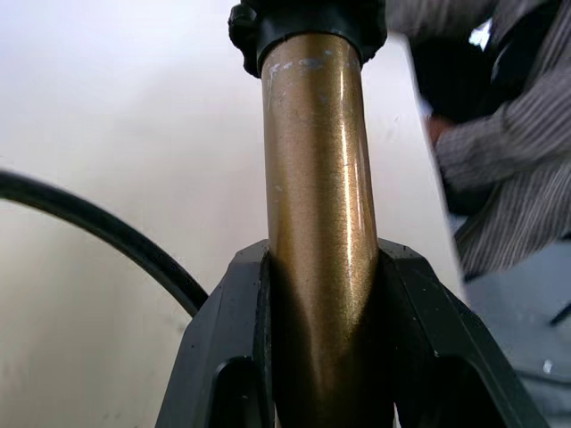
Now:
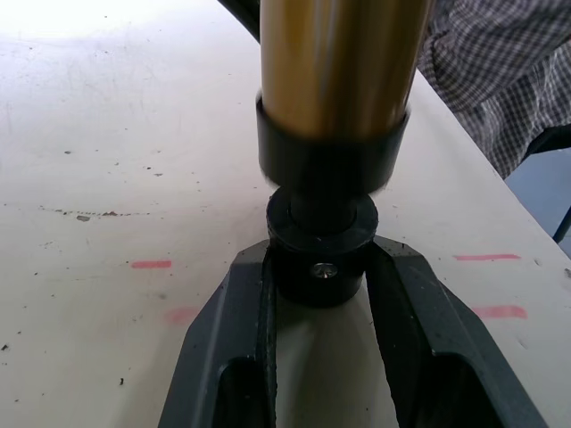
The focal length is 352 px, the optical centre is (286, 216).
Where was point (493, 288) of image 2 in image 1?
out of view
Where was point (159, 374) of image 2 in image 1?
out of view
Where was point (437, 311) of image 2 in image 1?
on the gripper
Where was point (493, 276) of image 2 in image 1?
out of view
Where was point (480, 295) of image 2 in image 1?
out of view
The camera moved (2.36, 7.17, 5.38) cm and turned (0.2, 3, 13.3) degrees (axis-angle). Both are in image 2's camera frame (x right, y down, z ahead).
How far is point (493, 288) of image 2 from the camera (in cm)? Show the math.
In image 1: out of view, so can't triangulate
Depth by eye ≈ 11.1 cm
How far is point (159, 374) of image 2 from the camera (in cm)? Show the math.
In image 1: out of view, so can't triangulate
Depth by eye ≈ 8.4 cm
